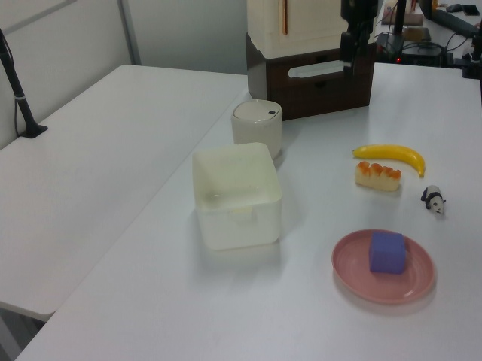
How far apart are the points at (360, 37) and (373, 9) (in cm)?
6.2
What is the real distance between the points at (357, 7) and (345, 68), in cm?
12.7
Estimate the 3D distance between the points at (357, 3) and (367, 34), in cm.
10.9
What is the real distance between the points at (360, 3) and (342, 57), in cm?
11.0
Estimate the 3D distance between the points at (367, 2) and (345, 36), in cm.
7.4
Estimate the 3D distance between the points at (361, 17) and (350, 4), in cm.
3.5
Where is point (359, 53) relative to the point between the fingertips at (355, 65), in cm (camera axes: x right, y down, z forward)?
1.7, -3.2, 2.5
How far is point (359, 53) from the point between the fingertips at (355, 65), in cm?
4.5
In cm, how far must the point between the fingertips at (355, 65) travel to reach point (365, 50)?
4.8
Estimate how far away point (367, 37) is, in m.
1.025
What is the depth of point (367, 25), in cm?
97.3
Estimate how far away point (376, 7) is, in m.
0.928
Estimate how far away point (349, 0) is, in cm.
91.4
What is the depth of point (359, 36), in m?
0.961
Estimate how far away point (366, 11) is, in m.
0.917
